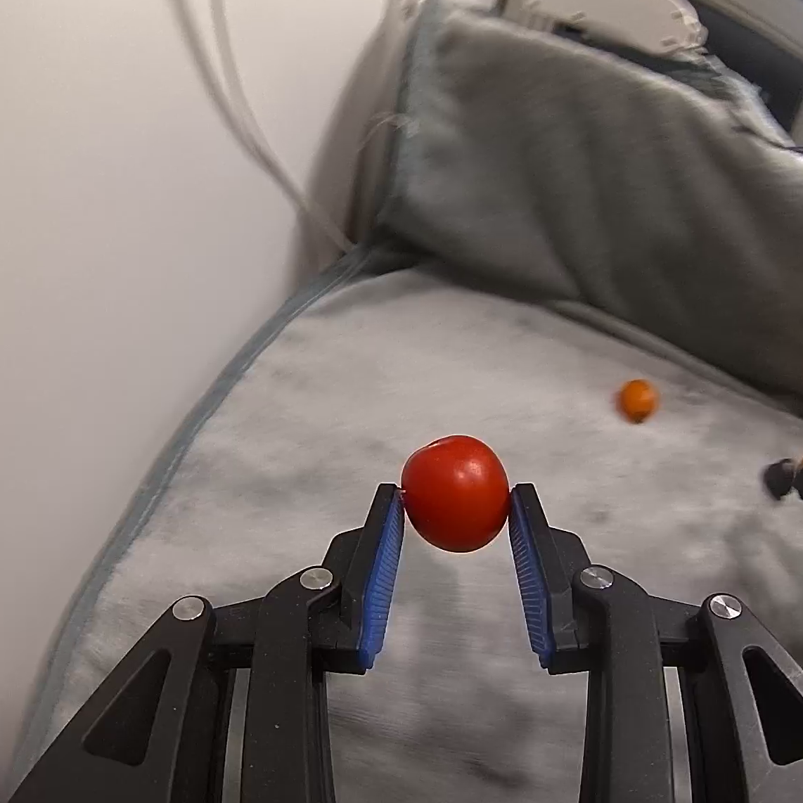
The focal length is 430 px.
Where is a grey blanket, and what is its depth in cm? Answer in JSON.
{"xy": [455, 735], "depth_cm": 11.7}
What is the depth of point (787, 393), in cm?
30.8
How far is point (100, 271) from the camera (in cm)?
11.1
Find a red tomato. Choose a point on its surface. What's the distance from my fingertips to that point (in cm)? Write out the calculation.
Where the fingertips would meet: pixel (455, 497), depth: about 13.1 cm
Red tomato: pixel (455, 481), depth: about 10.8 cm
Forward = object depth - fingertip depth = 10.8 - 13.1 = -2.3 cm
Right of the fingertips: about 0.0 cm
Down from the fingertips: about -1.0 cm
Distance = sqrt(forward^2 + right^2 + down^2) = sqrt((-2.3)^2 + 0.0^2 + (-1.0)^2) = 2.5 cm
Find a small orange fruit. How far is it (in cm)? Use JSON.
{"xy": [638, 398], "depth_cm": 25.4}
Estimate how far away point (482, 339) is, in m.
0.278
